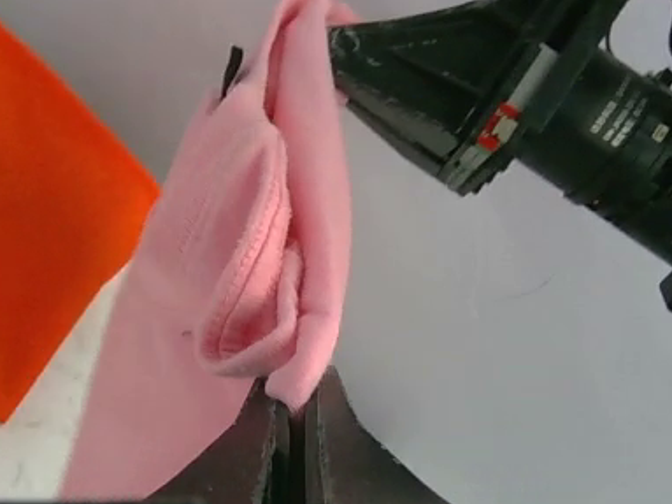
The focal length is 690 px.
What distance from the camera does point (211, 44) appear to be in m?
0.549

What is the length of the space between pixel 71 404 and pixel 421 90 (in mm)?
338

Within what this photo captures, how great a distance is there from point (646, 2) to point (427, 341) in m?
0.320

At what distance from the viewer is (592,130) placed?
0.275m

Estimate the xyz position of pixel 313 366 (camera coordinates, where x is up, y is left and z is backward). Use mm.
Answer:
(-22, 5, -133)

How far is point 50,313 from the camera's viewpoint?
42.9 cm

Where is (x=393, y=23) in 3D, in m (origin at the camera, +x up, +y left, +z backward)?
(0.092, -0.023, -0.286)

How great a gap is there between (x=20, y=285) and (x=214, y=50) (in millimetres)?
244

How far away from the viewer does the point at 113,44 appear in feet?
1.890

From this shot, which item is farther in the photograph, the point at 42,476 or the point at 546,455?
the point at 546,455

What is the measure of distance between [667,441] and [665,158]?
422 mm

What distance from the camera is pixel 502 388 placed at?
632mm

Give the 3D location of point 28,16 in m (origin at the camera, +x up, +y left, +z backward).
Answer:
(0.201, 0.263, -0.588)

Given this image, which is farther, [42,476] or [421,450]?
[421,450]

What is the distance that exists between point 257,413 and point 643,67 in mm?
440

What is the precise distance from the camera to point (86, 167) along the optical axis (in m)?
0.501

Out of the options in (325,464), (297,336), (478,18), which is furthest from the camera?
(478,18)

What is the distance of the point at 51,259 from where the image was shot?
444 mm

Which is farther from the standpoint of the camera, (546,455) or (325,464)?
(546,455)

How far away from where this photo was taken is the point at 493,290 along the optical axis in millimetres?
582

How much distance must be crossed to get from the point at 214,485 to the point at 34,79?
1.597 ft

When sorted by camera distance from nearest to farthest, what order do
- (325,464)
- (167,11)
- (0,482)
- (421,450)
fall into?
(325,464) → (0,482) → (167,11) → (421,450)

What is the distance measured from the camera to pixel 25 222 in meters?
0.443
